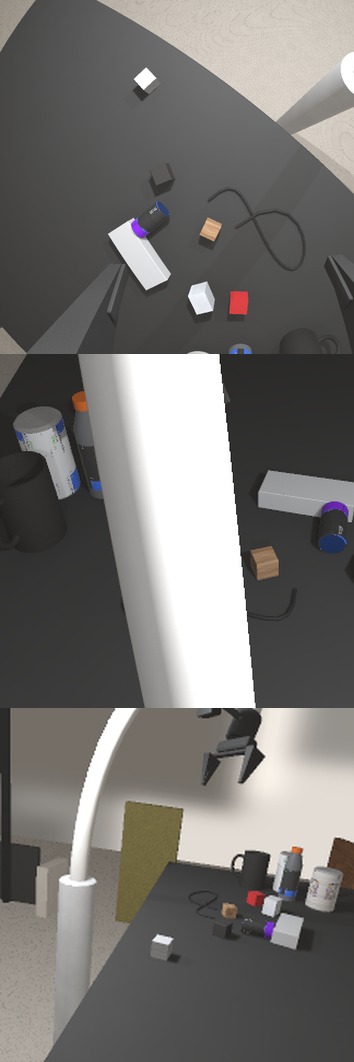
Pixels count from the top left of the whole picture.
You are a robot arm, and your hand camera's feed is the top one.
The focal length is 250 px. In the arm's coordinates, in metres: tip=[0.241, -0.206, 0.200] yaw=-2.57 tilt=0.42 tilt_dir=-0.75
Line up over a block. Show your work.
Block: pixel (162, 174)
Going straight down, the gripper lands at: (232, 194)
Offset right in the picture ≈ -0.109 m
Offset up in the picture ≈ 0.036 m
Picture right, in the arm's axes = (cos(yaw), sin(yaw)) = (cos(-2.57), sin(-2.57)) = (-0.841, -0.541)
Picture up, in the arm's axes = (-sin(yaw), cos(yaw)) = (0.541, -0.841)
Move = offset right × picture right + offset up × picture up = -0.109 × (-0.841, -0.541) + 0.036 × (0.541, -0.841) = (0.111, 0.029) m
Target = tip + move = (0.241, -0.206) + (0.111, 0.029) = (0.352, -0.177) m
Distance to move = √(0.111² + 0.029²) = 0.115 m
Lined up before the move (within 0.02 m)? 0.115 ≥ 0.02, so no
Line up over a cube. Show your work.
Cube: pixel (210, 229)
Going straight down, the gripper lands at: (232, 194)
Offset right in the picture ≈ -0.035 m
Offset up in the picture ≈ -0.053 m
Picture right, in the arm's axes = (cos(yaw), sin(yaw)) = (cos(-2.57), sin(-2.57)) = (-0.841, -0.541)
Picture up, in the arm's axes = (-sin(yaw), cos(yaw)) = (0.541, -0.841)
Move = offset right × picture right + offset up × picture up = -0.035 × (-0.841, -0.541) + (-0.053) × (0.541, -0.841) = (0.001, 0.064) m
Target = tip + move = (0.241, -0.206) + (0.001, 0.064) = (0.242, -0.142) m
Distance to move = √(0.001² + 0.064²) = 0.064 m
Lined up before the move (within 0.02 m)? 0.064 ≥ 0.02, so no
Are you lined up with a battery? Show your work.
Battery: pixel (150, 219)
Going straight down, the gripper lands at: (232, 194)
Offset right in the picture ≈ -0.132 m
Offset up in the picture ≈ -0.037 m
Picture right, in the arm's axes = (cos(yaw), sin(yaw)) = (cos(-2.57), sin(-2.57)) = (-0.841, -0.541)
Picture up, in the arm's axes = (-sin(yaw), cos(yaw)) = (0.541, -0.841)
Move = offset right × picture right + offset up × picture up = -0.132 × (-0.841, -0.541) + (-0.037) × (0.541, -0.841) = (0.091, 0.103) m
Target = tip + move = (0.241, -0.206) + (0.091, 0.103) = (0.332, -0.103) m
Distance to move = √(0.091² + 0.103²) = 0.137 m
Lined up (within 0.02 m)? 0.137 ≥ 0.02, so no
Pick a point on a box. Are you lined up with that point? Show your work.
Box: pixel (139, 256)
Going straight down, the gripper lands at: (232, 194)
Offset right in the picture ≈ -0.157 m
Offset up in the picture ≈ -0.104 m
Picture right, in the arm's axes = (cos(yaw), sin(yaw)) = (cos(-2.57), sin(-2.57)) = (-0.841, -0.541)
Picture up, in the arm's axes = (-sin(yaw), cos(yaw)) = (0.541, -0.841)
Move = offset right × picture right + offset up × picture up = -0.157 × (-0.841, -0.541) + (-0.104) × (0.541, -0.841) = (0.076, 0.172) m
Target = tip + move = (0.241, -0.206) + (0.076, 0.172) = (0.317, -0.034) m
Distance to move = √(0.076² + 0.172²) = 0.188 m
Lined up (within 0.02 m)? 0.188 ≥ 0.02, so no
